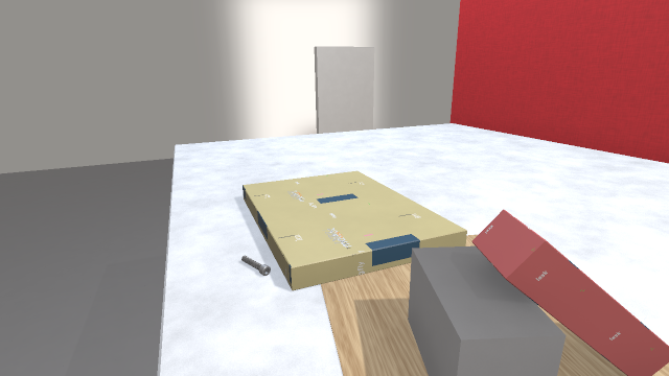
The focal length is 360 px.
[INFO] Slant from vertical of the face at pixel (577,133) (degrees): 0 degrees
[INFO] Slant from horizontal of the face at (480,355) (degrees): 90 degrees
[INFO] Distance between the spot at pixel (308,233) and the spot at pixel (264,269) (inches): 2.3 in
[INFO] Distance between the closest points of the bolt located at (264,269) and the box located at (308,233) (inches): 0.4 in
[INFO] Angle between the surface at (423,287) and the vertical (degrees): 0 degrees
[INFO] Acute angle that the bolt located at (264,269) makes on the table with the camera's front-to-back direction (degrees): 47 degrees
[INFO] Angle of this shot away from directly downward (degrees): 72 degrees
